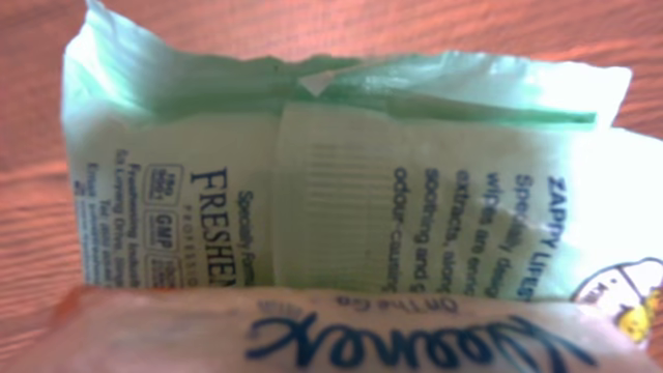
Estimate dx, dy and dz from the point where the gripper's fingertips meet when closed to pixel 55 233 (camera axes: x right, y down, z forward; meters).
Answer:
(-0.140, -0.010, 0.074)

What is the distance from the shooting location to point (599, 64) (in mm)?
197

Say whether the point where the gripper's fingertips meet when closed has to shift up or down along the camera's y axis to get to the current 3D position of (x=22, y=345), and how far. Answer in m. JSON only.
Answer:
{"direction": "down", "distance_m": 0.048}

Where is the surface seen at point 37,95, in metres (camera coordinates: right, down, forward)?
(-0.144, -0.045, 0.162)

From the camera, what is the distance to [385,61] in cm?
18.1

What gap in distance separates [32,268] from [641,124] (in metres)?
0.35

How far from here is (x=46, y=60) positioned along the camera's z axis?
0.16 meters

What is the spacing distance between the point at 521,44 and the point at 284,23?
0.13m

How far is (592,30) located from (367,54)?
0.14m

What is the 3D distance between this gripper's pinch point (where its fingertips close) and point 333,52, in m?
0.13

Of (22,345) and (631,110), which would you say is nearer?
(22,345)

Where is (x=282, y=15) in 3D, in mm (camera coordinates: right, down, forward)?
(-26, -89, 173)

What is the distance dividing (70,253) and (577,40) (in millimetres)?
302

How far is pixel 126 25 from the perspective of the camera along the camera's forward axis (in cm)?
16.1

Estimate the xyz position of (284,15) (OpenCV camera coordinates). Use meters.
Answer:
(-0.025, -0.089, 0.173)

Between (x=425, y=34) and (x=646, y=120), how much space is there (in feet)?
0.49

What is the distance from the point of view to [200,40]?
169 mm

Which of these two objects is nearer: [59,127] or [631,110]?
[59,127]

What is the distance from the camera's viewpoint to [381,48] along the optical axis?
0.18m

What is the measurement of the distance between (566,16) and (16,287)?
1.087ft

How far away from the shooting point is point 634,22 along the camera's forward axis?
0.20m

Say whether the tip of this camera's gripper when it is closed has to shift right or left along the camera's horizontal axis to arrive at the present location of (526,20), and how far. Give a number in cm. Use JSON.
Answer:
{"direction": "right", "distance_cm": 11.1}

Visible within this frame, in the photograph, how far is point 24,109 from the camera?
0.16 metres

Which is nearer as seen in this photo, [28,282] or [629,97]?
[28,282]

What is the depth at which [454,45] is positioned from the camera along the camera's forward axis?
0.18 metres
